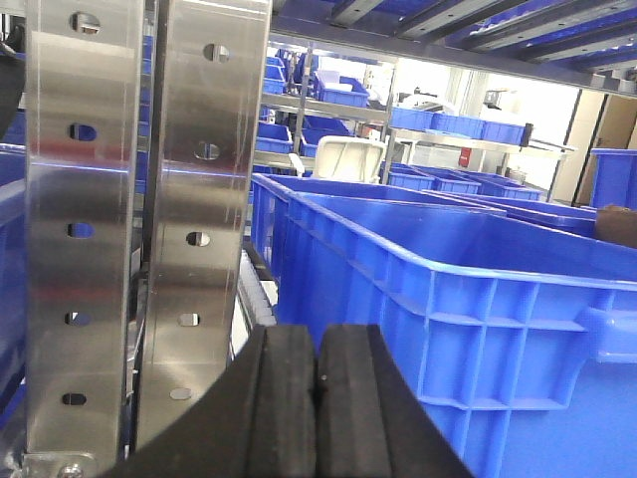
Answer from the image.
I want the one farther from the camera, point column 153, row 373 or point column 616, row 418.
A) point column 153, row 373 B) point column 616, row 418
B
how far apart point column 153, row 373 and point column 571, row 389
A) 9.5 inches B) 19.9 inches
A
What's the z-distance of point column 30, row 385 from the camera?
A) 10.1 inches B) 7.1 inches
A
Depth reading at point column 547, row 323?
A) 6.1 inches B) 11.1 inches
B
I'd like the distance from the camera to point column 576, row 305.
A) 6.9 inches B) 4.2 inches C) 11.2 inches
C
Find the distance between point column 571, row 389 and the camera.
A) 6.9 inches B) 19.7 inches C) 11.7 inches D) 33.2 inches
C
Check whether the distance from the camera to point column 150, row 375 exceeds 5 inches.
A) No B) Yes
B
